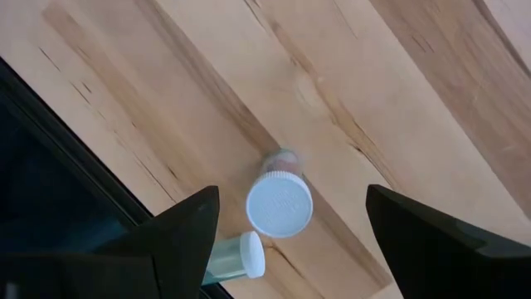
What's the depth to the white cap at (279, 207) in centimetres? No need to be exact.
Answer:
~11 cm
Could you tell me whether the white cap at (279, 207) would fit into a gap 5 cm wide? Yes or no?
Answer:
Yes
